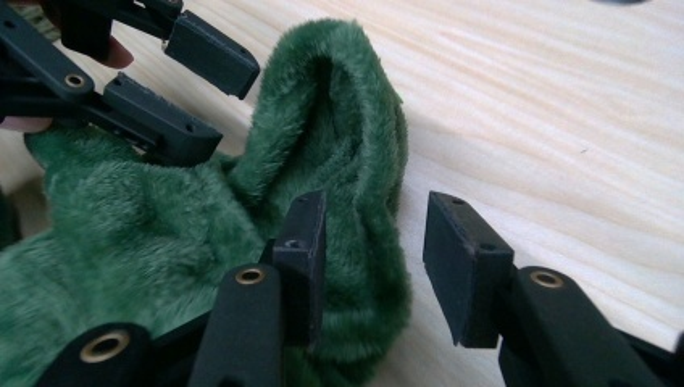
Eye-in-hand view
3D distance between the spot at (297, 313) and the spot at (107, 216) = 6.3 centimetres
lens-to-spot at (417, 273) distance = 14.8 centimetres
the spot at (439, 352) depth estimate = 13.3 centimetres
nearer item, the spot at (297, 313) vs the spot at (468, 360) = The spot at (297, 313)
